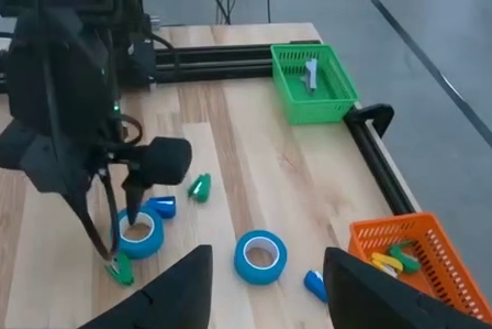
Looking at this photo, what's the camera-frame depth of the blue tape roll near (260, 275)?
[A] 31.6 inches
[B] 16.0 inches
B
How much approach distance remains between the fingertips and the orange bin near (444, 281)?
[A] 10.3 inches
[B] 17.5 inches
A
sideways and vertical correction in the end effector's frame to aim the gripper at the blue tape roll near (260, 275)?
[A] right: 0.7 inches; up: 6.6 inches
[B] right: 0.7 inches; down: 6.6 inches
B
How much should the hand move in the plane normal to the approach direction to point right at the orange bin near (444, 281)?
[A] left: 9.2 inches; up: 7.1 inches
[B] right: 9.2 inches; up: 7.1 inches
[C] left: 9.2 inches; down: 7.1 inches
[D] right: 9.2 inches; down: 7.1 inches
D
